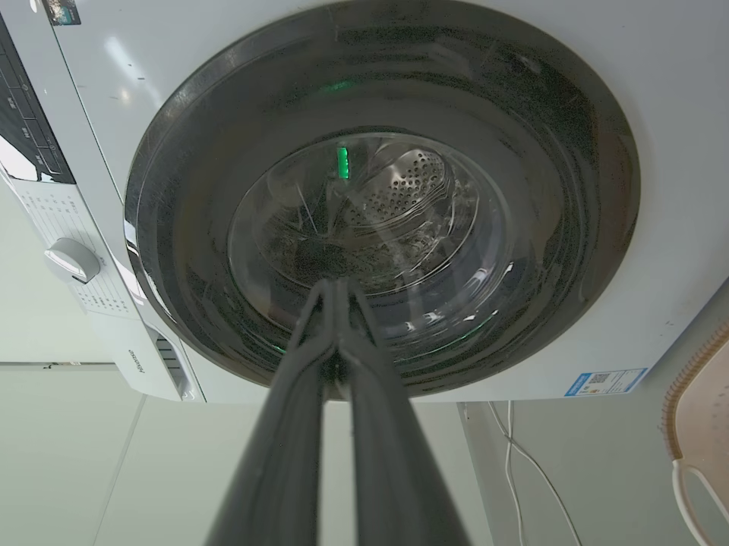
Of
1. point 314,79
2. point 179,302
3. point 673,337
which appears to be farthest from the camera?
point 673,337

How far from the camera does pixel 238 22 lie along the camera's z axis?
268 millimetres

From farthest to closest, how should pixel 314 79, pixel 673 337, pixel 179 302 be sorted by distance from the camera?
pixel 673 337 → pixel 179 302 → pixel 314 79

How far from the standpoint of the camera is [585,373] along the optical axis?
2.068 feet

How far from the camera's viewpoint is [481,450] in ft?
4.76

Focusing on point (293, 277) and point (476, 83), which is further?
point (293, 277)

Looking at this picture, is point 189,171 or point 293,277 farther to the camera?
point 293,277

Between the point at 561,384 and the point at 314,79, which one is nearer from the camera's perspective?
the point at 314,79

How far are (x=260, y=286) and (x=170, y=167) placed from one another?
188mm

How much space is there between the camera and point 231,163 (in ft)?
1.02

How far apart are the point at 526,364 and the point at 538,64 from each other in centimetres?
43.7

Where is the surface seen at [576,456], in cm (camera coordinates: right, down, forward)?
(48.6, 42.1, 89.8)

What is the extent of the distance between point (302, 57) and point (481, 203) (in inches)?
9.26

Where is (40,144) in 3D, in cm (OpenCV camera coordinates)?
(-32.1, -12.8, 33.7)

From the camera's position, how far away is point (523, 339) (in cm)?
49.5

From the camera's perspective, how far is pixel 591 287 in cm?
43.8

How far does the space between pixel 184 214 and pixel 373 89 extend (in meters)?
0.20

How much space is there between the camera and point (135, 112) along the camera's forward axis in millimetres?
316

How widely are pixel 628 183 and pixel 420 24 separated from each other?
25.0 centimetres

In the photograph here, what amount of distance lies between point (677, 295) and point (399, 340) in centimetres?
38.2

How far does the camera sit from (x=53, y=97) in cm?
31.0

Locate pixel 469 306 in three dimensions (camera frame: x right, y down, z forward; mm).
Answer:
(132, 42, 492)

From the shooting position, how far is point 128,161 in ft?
1.13
